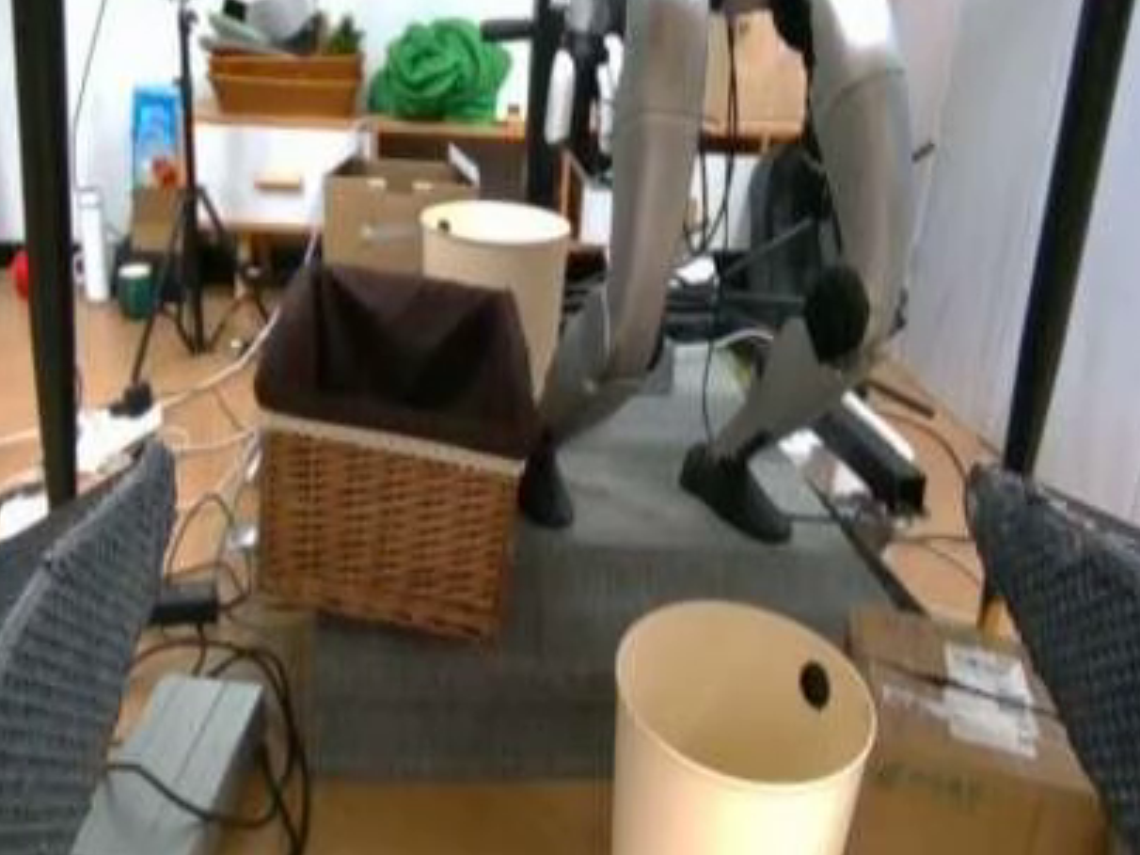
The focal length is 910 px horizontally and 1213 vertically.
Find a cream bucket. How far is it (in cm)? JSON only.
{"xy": [740, 816], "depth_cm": 72.3}
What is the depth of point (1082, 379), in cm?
170.7
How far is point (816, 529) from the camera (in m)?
1.388
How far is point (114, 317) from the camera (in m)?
2.375
